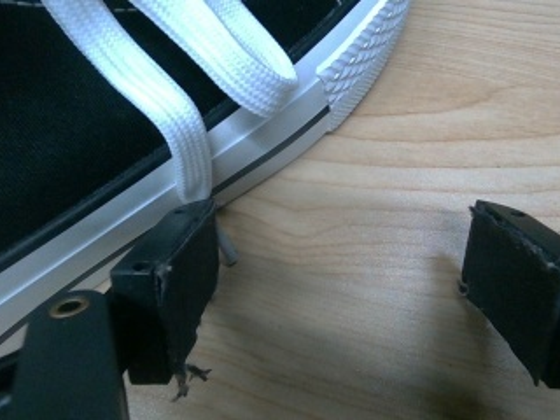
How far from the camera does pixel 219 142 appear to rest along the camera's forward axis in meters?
0.099

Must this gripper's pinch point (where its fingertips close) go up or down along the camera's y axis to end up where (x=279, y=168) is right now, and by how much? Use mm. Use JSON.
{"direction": "up", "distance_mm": 19}

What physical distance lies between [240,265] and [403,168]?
0.195 feet

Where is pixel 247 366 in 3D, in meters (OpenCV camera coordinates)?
(-0.008, 0.040, 0.098)

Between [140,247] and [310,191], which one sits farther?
[310,191]

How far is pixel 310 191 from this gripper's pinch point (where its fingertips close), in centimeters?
1.5

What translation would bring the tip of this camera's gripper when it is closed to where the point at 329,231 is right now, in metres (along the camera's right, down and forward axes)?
(-0.001, 0.000, 0.000)

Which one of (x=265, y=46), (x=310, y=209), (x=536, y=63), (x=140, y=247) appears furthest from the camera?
(x=536, y=63)

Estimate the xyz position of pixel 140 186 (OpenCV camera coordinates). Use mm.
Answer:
(-33, -6, 93)

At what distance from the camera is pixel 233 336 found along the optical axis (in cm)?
10.1

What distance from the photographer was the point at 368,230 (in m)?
0.111

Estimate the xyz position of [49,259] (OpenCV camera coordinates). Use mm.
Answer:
(-53, 11, 90)

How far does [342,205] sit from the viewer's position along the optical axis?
0.115 m

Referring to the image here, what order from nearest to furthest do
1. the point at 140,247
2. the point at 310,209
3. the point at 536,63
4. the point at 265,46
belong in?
the point at 140,247 < the point at 265,46 < the point at 310,209 < the point at 536,63

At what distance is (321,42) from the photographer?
107 mm

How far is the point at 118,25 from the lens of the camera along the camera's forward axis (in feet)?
0.251

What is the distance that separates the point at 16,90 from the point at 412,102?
11.4 centimetres

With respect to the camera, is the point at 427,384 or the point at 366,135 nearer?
the point at 427,384

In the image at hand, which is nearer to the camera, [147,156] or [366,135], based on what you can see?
[147,156]

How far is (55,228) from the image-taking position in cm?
8.7

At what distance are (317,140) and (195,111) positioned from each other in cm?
5.3

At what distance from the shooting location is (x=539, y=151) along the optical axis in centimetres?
12.0

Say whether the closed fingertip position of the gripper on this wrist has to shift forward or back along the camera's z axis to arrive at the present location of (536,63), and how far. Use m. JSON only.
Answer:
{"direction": "forward", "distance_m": 0.028}

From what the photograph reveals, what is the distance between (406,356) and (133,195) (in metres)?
0.079

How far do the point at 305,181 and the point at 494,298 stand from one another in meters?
0.063

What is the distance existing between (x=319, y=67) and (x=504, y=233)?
0.066 m

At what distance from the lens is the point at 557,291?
6.0cm
